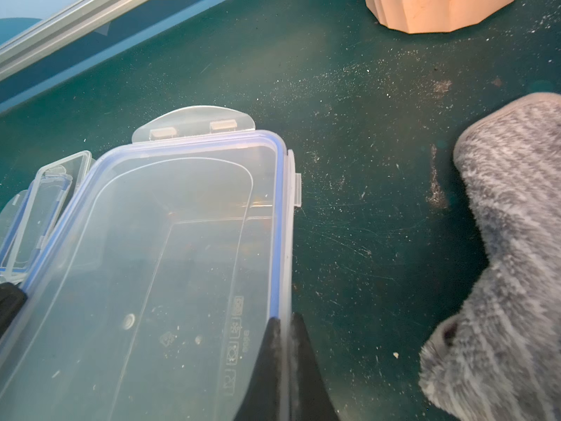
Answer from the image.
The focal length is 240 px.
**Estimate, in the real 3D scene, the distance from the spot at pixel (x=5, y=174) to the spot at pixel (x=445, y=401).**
About 67.9 cm

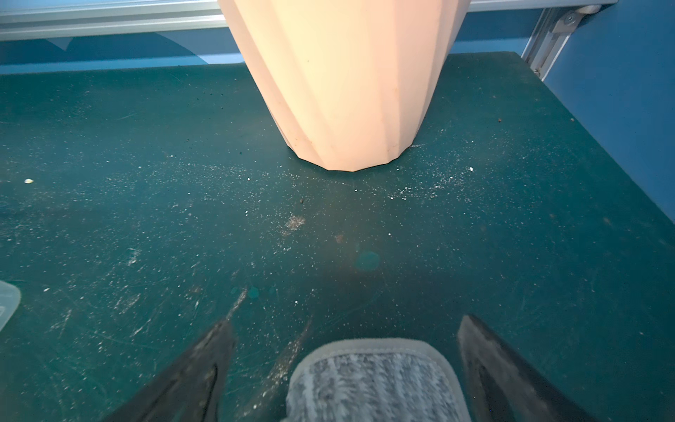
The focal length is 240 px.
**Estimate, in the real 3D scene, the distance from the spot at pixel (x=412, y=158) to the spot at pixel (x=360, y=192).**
About 6.7 cm

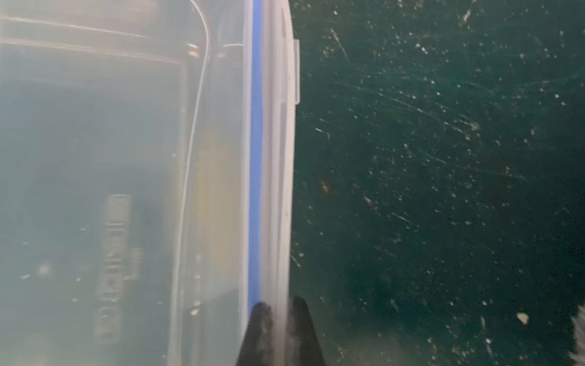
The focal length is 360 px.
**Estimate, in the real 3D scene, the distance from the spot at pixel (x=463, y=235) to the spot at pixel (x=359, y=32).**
About 9.5 cm

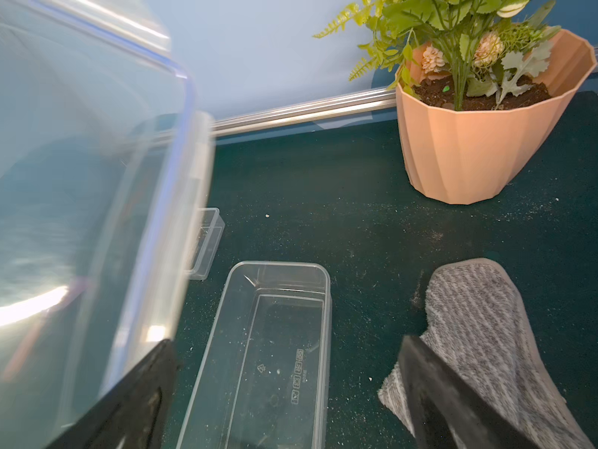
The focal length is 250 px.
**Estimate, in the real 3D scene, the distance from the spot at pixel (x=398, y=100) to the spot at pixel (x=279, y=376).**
About 40.1 cm

